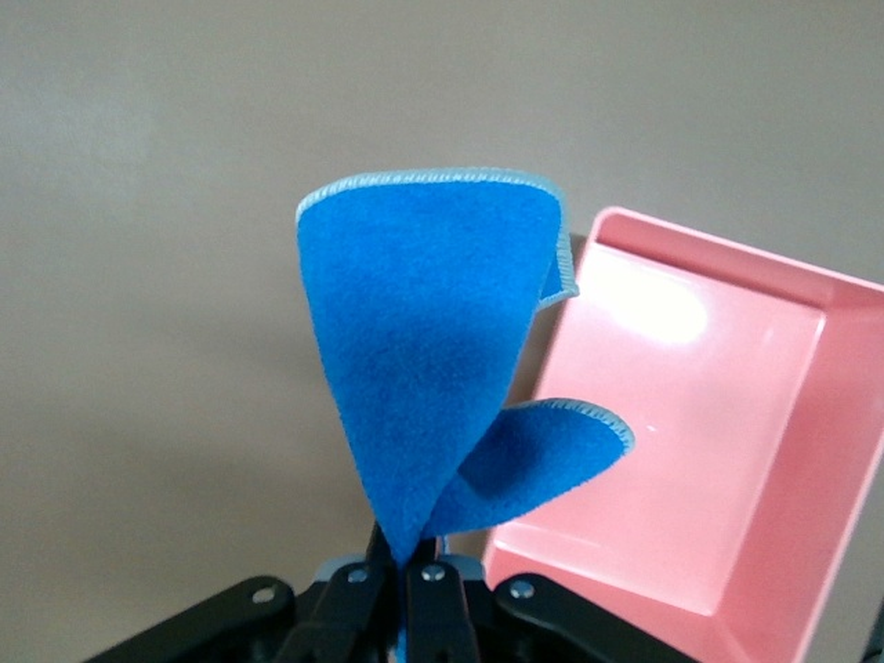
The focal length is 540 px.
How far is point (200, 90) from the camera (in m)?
0.50
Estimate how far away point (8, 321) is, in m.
0.53
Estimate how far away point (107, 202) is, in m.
0.51
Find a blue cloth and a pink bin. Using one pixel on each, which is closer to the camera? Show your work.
Blue cloth: pixel (431, 268), depth ≈ 13.5 cm
Pink bin: pixel (738, 355), depth ≈ 47.7 cm
Compare the depths: 13.5 < 47.7
Answer: blue cloth
